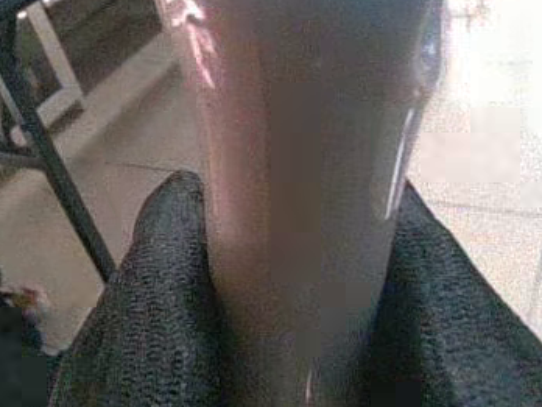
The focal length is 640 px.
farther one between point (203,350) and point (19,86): Point (19,86).
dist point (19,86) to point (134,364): 746 millimeters.
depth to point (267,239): 61 millimeters.
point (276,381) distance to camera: 70 millimeters.
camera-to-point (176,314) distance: 65 millimeters.
